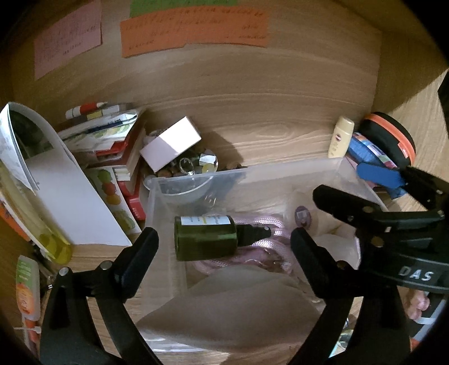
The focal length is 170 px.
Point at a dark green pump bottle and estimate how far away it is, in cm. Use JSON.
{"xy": [204, 237], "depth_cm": 13.4}
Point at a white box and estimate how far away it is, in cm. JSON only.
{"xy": [171, 146], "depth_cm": 19.2}
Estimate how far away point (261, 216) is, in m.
0.196
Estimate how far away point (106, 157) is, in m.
0.139
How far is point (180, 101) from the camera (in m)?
0.227
